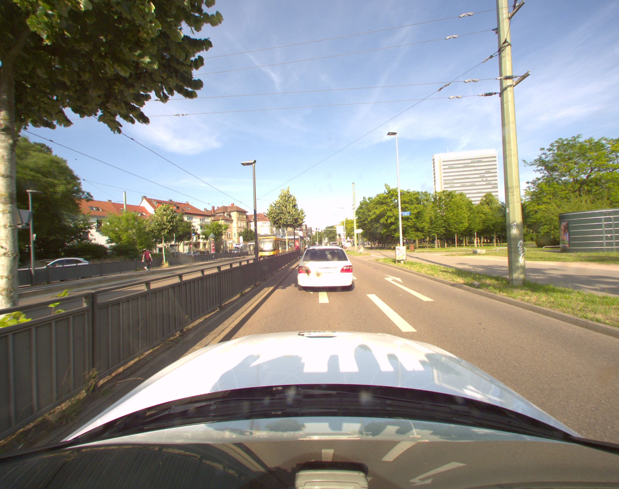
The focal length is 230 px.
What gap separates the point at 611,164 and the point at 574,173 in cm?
434

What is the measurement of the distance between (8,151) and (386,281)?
9.20 m

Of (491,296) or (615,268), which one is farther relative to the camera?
(615,268)

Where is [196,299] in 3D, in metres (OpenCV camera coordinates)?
(-2.07, 0.98, 4.09)

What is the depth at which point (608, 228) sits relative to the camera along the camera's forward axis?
1404 centimetres

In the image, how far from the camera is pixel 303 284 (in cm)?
666

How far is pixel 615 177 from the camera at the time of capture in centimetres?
2180

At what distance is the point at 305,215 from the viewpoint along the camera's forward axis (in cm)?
2098

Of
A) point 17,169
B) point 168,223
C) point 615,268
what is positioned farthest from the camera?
point 168,223

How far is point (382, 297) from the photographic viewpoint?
6.48m

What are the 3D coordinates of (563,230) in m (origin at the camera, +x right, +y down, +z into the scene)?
(16.89, -0.85, 15.67)

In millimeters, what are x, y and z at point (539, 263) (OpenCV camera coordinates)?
(10768, 982, 11064)

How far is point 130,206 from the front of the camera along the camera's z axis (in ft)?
200

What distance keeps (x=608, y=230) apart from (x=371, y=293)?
697 inches

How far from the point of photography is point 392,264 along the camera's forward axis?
1473cm

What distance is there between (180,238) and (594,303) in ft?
216

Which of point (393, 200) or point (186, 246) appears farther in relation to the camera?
point (186, 246)

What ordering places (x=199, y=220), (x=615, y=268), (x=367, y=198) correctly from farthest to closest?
1. (x=199, y=220)
2. (x=367, y=198)
3. (x=615, y=268)

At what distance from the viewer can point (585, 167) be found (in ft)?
78.4

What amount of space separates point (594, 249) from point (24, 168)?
2363cm

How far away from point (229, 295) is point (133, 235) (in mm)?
37957

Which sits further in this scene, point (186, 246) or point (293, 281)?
point (186, 246)

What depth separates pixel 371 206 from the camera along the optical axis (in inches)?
1695
